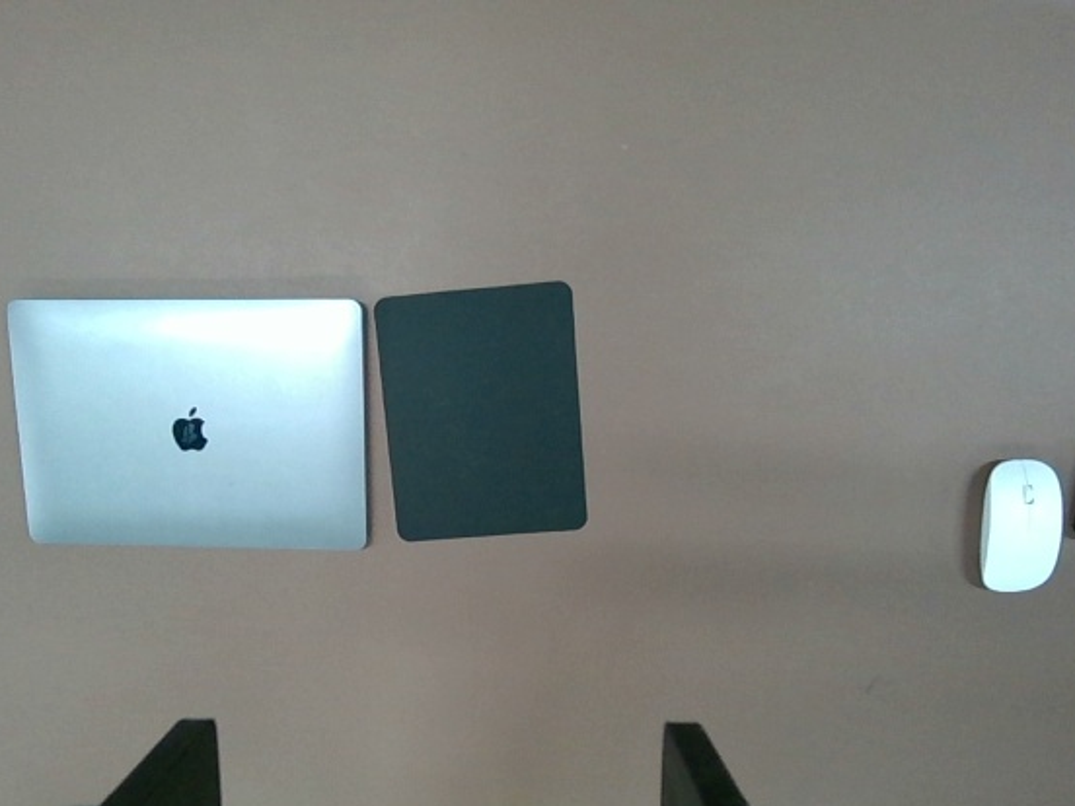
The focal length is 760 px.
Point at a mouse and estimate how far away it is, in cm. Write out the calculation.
Pixel: (1019, 546)
Edge pixels: (1021, 460), (1021, 590)
Size in pixels = 590 − 460 = 130 px
True size ≈ 11.1 cm
Depth = focal length × true size ÷ size in pixels = 760 × 11.1 ÷ 130 = 64.9 cm
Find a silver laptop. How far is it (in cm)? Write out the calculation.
Pixel: (184, 419)
Edge pixels: (18, 424), (363, 424)
Size in pixels = 363 − 18 = 345 px
True size ≈ 30.4 cm
Depth = focal length × true size ÷ size in pixels = 760 × 30.4 ÷ 345 = 67.0 cm
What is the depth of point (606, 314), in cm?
62.0
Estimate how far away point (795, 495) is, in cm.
63.9
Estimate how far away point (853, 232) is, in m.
0.602
